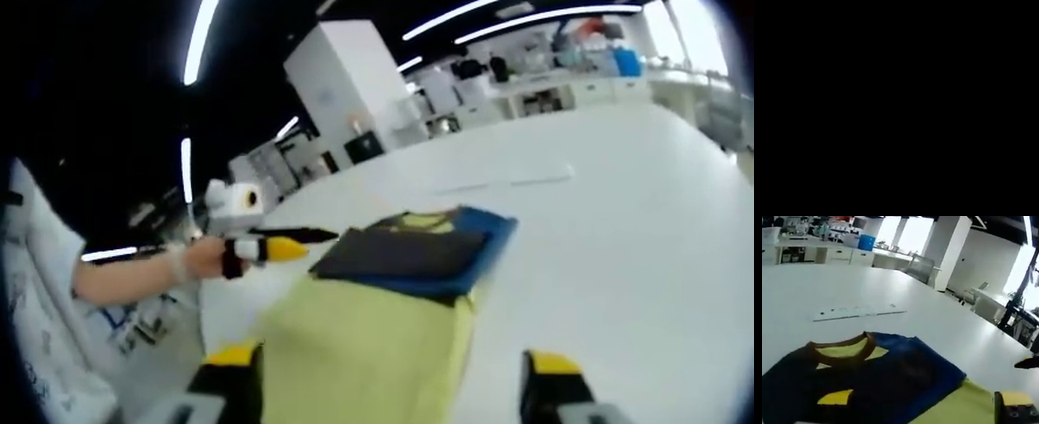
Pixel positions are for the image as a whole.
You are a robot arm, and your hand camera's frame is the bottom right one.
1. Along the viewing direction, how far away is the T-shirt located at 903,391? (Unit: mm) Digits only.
211
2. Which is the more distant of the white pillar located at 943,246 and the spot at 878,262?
white pillar located at 943,246
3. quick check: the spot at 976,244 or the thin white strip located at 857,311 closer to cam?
thin white strip located at 857,311
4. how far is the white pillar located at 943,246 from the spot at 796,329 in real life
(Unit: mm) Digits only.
4486
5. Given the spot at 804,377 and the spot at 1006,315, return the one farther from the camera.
spot at 1006,315
